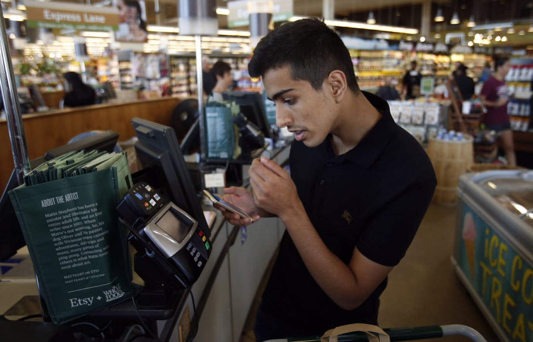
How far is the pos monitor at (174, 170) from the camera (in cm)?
114.3
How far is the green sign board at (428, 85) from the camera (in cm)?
746.9
